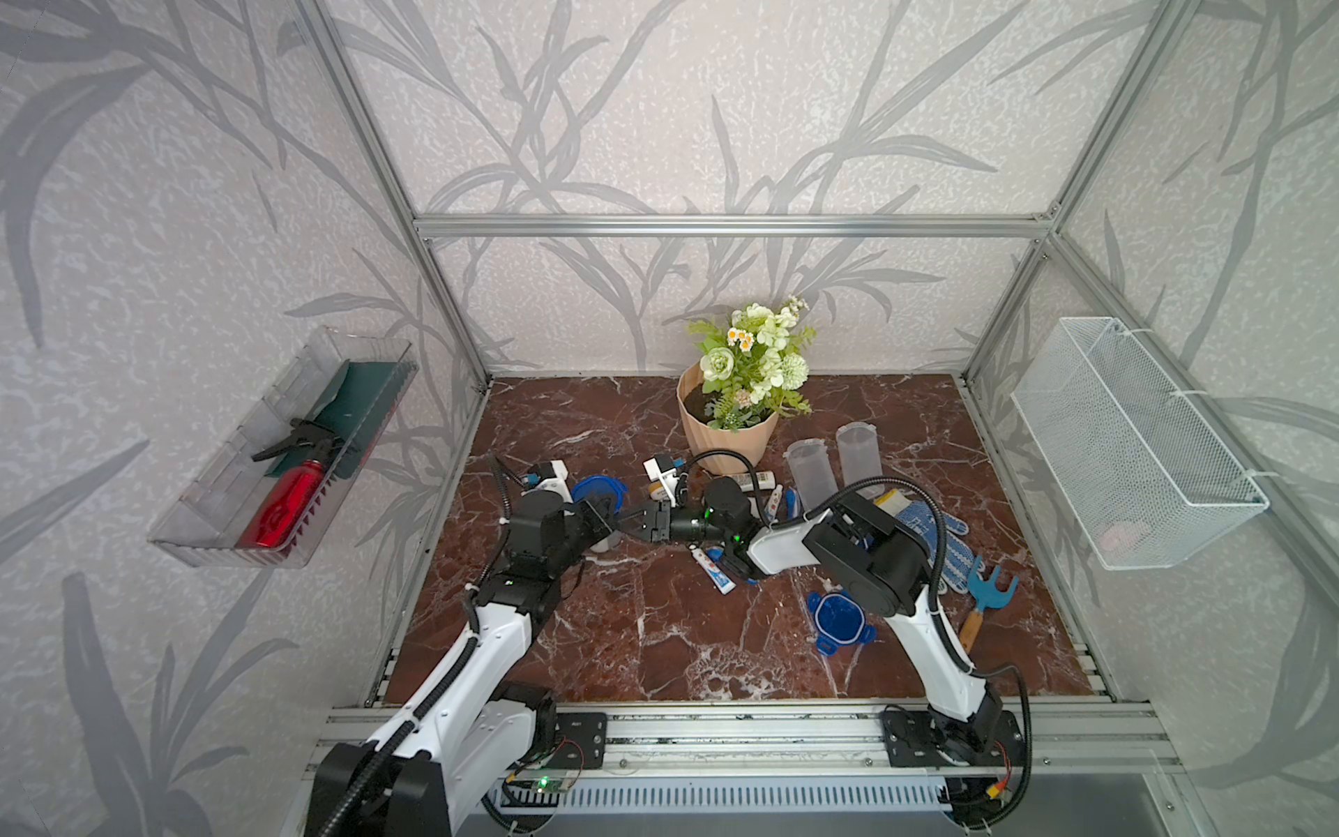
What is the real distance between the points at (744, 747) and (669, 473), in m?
0.42
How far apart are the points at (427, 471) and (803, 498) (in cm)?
76.0
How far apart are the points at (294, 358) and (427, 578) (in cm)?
43.0
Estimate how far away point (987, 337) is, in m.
1.17
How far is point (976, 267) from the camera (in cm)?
105.9
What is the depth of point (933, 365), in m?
1.26
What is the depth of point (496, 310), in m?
1.13
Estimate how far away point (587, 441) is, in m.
1.11
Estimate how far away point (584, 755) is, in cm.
73.2
